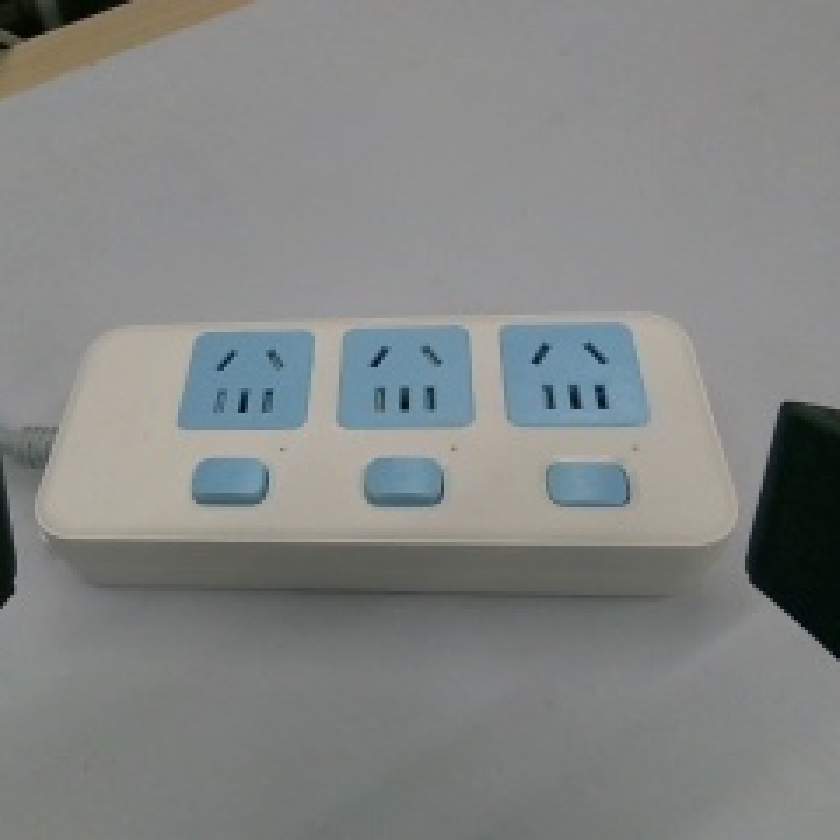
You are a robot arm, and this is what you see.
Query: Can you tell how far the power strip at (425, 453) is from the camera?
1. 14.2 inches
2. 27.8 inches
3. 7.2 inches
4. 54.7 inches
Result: 3
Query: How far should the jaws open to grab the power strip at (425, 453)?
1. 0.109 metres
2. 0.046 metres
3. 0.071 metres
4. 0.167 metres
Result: 3
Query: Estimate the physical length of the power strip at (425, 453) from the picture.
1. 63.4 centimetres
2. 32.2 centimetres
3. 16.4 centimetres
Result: 3
